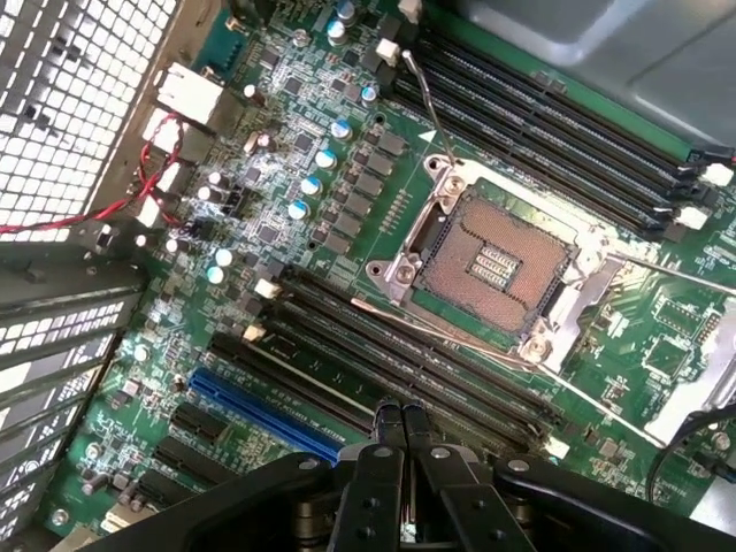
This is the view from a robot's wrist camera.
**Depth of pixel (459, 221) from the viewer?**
20.9 cm

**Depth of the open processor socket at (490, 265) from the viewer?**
21.1 cm

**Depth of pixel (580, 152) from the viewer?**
20.5 cm

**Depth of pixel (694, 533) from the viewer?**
7.7 cm

